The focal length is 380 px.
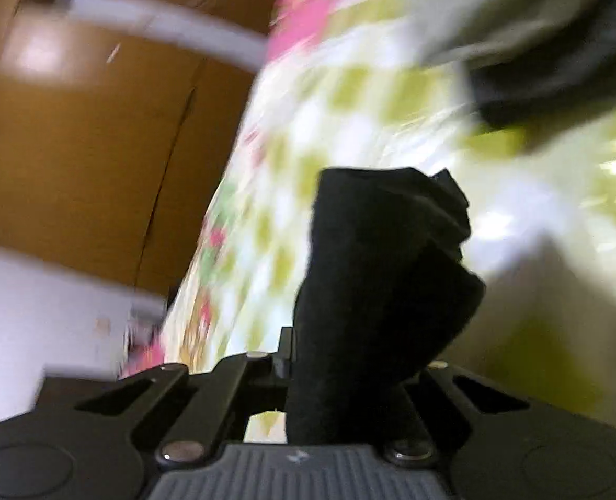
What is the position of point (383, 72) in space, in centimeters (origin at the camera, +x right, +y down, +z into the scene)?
(6.8, -15.6, 31.3)

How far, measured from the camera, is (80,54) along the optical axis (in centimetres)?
182.3

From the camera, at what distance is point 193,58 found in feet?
6.671

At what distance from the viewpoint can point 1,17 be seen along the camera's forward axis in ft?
5.034

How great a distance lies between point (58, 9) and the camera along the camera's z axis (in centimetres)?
202.9

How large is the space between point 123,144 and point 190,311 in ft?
5.124

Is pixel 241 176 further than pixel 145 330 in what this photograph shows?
No

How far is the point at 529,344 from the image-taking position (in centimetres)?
14.7

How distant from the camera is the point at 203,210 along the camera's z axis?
2.418m

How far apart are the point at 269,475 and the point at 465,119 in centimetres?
23.0

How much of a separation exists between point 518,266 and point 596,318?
0.051 meters

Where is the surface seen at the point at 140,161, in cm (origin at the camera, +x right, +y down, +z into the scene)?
(-103.0, -54.6, 219.5)

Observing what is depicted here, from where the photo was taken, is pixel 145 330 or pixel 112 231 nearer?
pixel 145 330

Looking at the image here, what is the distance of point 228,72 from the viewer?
2.117 metres

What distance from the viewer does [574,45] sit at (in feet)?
0.402

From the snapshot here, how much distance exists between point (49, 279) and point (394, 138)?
2703 millimetres
